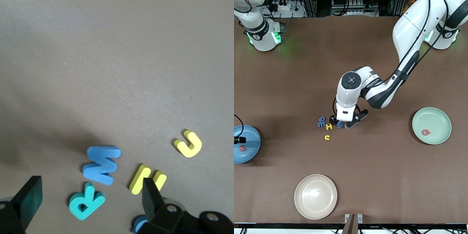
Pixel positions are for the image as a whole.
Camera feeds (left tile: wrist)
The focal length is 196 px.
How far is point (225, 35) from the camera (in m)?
0.192
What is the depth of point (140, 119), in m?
0.194
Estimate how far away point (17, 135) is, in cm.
17.5
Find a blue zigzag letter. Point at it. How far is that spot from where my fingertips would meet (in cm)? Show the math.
Where the fingertips would meet: pixel (92, 189), depth ≈ 16.4 cm
Blue zigzag letter: pixel (102, 164), depth ≈ 18.9 cm
Forward = object depth − fingertip depth = 18.9 − 16.4 = 2.5 cm
Right of the fingertips ≈ 0.8 cm
Down from the fingertips ≈ -1.4 cm
Straight-line distance = √(forward² + right² + down²) = √(2.5² + 0.8² + (-1.4)²) = 3.0 cm
